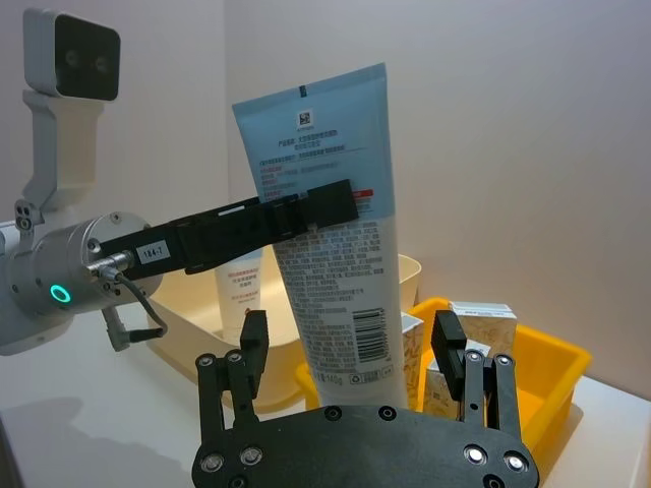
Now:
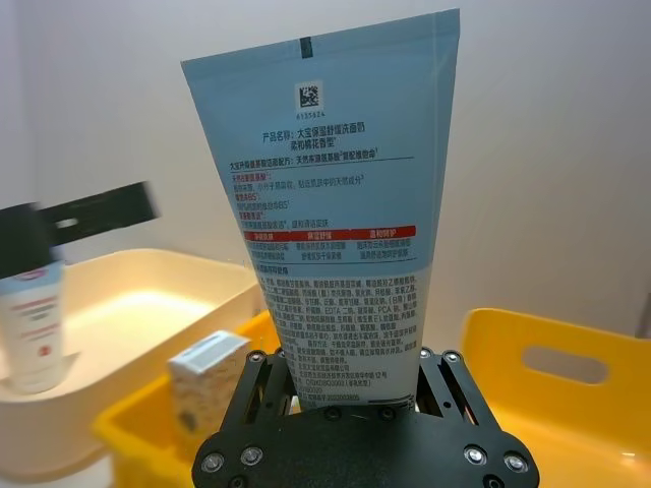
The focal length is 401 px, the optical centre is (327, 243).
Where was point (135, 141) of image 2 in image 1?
hidden
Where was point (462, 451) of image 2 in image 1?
on the gripper
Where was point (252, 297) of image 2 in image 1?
[416, 281]
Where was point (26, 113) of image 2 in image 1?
[227, 119]
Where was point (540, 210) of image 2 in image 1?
out of view
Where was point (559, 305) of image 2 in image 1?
out of view
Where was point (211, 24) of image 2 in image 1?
[387, 26]
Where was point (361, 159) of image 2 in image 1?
moved
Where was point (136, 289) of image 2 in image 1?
hidden
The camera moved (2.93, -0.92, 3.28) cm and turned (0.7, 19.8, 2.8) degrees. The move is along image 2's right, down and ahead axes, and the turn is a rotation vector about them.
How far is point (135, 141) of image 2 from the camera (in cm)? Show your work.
Match in image 1: hidden, so can't triangulate
Depth by eye ≈ 63.5 cm
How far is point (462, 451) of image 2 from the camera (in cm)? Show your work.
Match in image 1: it moves with the camera, so can't triangulate
Depth by eye ≈ 10.8 cm
